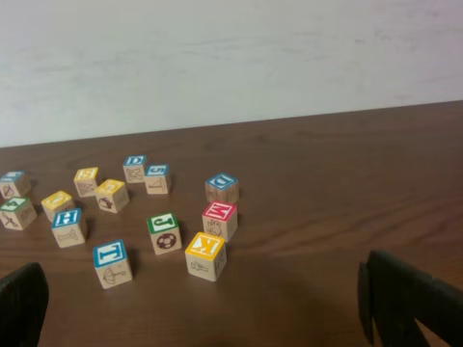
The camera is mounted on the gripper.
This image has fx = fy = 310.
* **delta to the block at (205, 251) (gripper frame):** 0.3 inches right, then 4.6 inches down, then 6.5 inches forward
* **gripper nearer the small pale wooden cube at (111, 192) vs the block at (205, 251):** The block
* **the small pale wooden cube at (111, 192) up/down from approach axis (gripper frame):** 4.6 inches down
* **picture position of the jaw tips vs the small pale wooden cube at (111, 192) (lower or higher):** Lower
